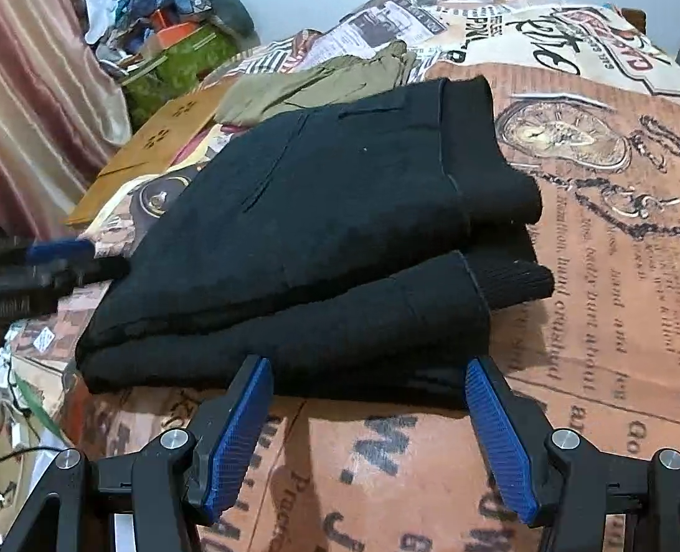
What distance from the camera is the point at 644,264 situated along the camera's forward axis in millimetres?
168

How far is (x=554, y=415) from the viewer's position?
0.387ft

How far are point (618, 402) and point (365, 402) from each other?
4.04 inches

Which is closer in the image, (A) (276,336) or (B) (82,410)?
(A) (276,336)

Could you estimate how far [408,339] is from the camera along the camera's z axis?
122mm

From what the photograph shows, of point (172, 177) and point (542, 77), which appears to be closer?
point (542, 77)

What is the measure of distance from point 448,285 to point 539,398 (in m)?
0.058

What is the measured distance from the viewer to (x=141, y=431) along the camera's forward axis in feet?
0.531

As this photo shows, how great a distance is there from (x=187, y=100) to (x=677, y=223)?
3.686ft

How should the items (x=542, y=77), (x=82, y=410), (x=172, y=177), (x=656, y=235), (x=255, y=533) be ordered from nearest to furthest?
1. (x=255, y=533)
2. (x=656, y=235)
3. (x=82, y=410)
4. (x=542, y=77)
5. (x=172, y=177)

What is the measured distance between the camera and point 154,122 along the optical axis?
37.38 inches

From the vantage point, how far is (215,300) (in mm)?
156

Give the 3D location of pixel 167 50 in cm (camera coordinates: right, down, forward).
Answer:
(-77.2, -97.1, 134.6)

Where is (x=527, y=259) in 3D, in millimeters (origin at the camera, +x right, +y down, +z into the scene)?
(70, -6, 132)

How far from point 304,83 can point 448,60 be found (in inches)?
9.06

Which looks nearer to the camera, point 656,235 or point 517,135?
point 656,235

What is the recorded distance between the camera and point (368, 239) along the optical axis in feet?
0.461

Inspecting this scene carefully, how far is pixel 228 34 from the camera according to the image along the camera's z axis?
160.5 cm

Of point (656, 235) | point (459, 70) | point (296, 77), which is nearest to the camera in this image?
point (656, 235)

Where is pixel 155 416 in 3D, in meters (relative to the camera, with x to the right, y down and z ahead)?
(-0.090, 0.067, 0.163)

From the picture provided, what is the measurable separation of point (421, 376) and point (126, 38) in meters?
2.111

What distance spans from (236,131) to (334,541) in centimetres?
56.0

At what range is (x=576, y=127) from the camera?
0.292 m
